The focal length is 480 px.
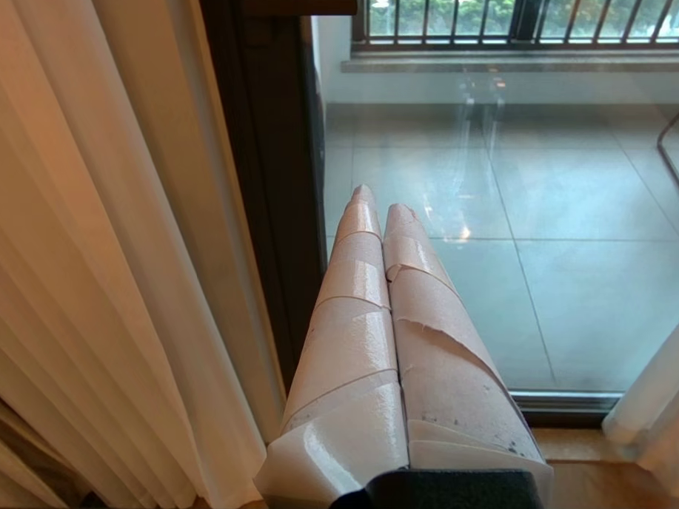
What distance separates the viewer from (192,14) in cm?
49.7

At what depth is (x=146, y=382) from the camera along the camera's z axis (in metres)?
0.634

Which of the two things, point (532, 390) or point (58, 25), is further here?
point (532, 390)

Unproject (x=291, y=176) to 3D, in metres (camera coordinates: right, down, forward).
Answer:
(-0.066, -0.105, 0.655)

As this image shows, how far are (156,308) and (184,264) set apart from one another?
0.067 meters

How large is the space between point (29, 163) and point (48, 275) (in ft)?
0.465

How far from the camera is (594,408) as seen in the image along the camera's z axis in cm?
115.9

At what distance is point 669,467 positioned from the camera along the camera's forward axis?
106.4cm

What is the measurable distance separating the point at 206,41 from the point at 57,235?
25.6 cm

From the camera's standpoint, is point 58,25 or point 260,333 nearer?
point 58,25

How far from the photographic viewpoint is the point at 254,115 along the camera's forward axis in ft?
1.946

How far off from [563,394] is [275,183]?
2.990ft

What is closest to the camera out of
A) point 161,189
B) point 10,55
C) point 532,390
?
point 10,55

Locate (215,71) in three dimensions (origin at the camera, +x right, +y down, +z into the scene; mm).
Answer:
(-141, -208, 548)

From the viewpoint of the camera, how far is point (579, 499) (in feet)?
3.573

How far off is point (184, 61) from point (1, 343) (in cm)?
42.7

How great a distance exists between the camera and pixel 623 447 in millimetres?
1161

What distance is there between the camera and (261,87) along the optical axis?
1.869ft

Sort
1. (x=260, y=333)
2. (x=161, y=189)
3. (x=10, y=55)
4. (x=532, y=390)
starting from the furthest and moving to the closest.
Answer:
(x=532, y=390) → (x=260, y=333) → (x=161, y=189) → (x=10, y=55)

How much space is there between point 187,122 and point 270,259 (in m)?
0.302

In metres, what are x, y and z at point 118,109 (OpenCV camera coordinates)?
(-0.185, -0.122, 0.402)

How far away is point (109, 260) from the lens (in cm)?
47.5

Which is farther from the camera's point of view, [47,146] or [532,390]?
[532,390]
